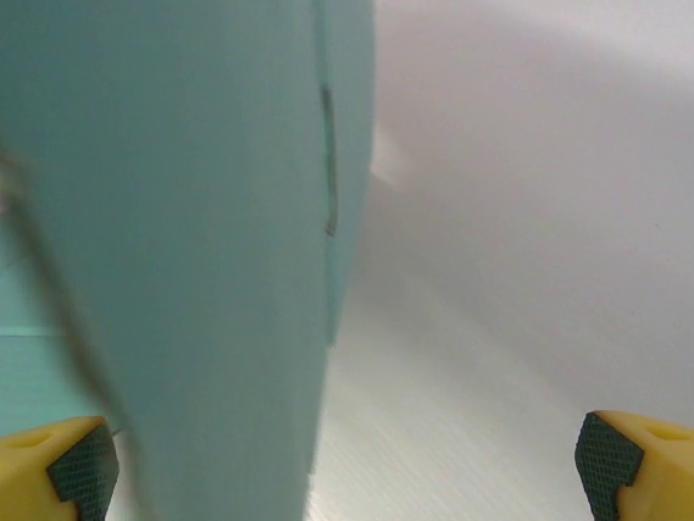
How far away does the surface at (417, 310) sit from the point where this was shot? Depth: 26.3 cm.
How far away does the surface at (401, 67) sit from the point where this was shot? Depth: 34.9 cm.
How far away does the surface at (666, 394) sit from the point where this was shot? Depth: 20.5 cm.
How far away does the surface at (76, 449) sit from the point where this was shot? Depth: 8.2 cm.
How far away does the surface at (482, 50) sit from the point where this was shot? Depth: 32.8 cm.
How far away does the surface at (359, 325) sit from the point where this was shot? Depth: 27.2 cm.
